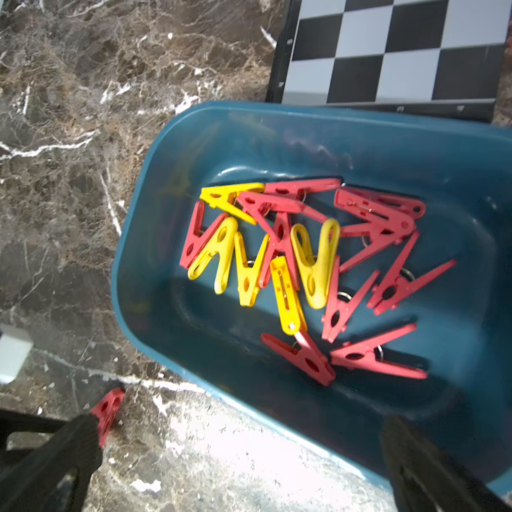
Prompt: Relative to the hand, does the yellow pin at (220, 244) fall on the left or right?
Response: Compared with the jaws, the yellow pin at (220, 244) is off to the left.

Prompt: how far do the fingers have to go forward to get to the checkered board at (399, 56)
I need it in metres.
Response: The forward distance from the fingertips along the gripper's pointing direction to the checkered board at (399, 56) is 0.162m.

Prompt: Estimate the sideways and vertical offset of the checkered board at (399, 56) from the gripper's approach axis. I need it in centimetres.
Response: Aligning the claw with the checkered board at (399, 56) in the gripper frame takes 10.4cm to the right and 11.7cm up.

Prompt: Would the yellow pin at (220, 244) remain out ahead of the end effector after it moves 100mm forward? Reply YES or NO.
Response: YES

